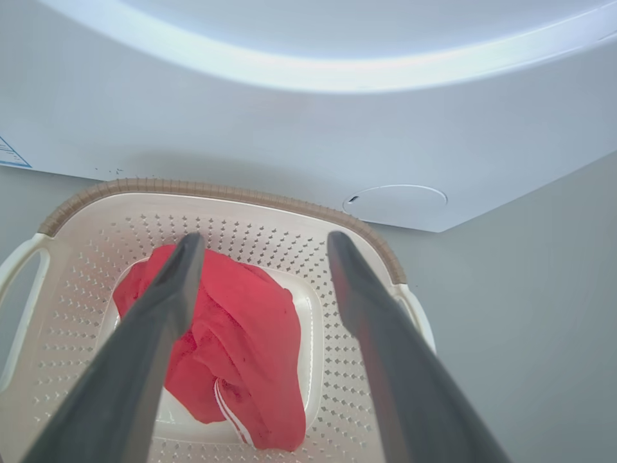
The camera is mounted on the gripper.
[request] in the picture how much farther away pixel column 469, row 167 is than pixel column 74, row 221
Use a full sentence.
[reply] The extra depth of pixel column 469, row 167 over pixel column 74, row 221 is 6.8 cm.
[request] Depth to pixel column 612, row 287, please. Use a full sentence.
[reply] Pixel column 612, row 287 has a depth from the camera of 57.6 cm.
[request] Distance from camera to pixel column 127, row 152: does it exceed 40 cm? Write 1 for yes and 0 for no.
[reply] 0
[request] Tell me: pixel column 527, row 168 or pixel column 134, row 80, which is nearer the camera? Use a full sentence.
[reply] Checking pixel column 527, row 168 against pixel column 134, row 80, the one with less depth is pixel column 134, row 80.
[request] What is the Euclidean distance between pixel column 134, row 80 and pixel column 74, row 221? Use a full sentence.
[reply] Measured point to point, pixel column 134, row 80 and pixel column 74, row 221 are 12.4 cm apart.
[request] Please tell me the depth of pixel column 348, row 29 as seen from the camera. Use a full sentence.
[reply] The depth at pixel column 348, row 29 is 20.0 cm.
